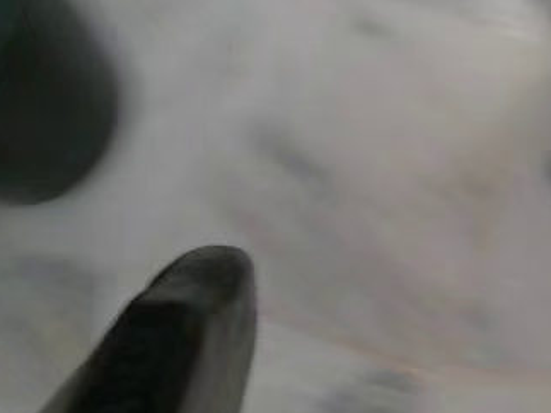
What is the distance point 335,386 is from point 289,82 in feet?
1.098

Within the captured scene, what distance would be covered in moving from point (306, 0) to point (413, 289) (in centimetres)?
35.7

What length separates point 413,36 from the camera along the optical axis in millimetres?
790

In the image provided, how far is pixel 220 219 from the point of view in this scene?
0.745 metres

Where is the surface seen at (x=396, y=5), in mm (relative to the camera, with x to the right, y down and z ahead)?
(138, -230, 799)

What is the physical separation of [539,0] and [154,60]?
45.0 centimetres

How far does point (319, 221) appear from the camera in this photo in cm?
72.2

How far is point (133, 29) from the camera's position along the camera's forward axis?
0.818 m

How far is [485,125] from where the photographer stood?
0.757 m

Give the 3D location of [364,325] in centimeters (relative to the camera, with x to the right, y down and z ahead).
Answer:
(8.7, 11.8, 68.4)

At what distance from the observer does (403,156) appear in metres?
0.742

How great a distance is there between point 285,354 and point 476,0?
1.498 feet

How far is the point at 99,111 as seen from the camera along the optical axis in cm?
79.8

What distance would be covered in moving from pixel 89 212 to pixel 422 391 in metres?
0.422

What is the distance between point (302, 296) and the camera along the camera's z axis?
0.700 m

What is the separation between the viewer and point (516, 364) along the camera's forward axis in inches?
25.81

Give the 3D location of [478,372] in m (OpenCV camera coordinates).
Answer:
(0.196, 0.162, 0.659)

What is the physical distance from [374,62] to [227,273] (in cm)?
73.0
